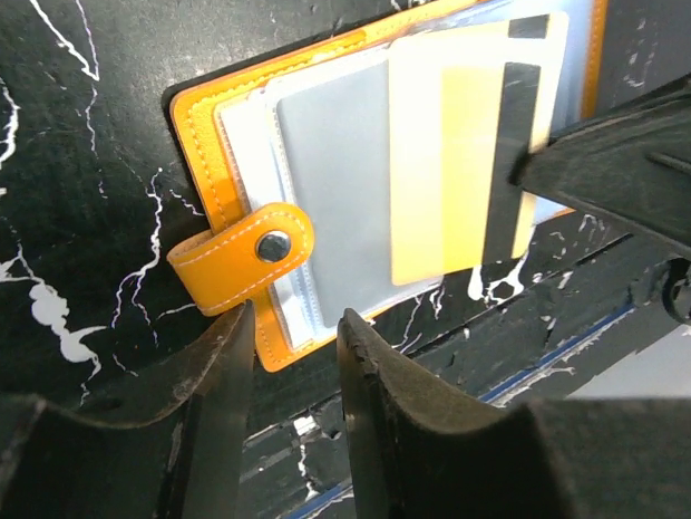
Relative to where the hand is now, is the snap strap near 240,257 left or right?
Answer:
left
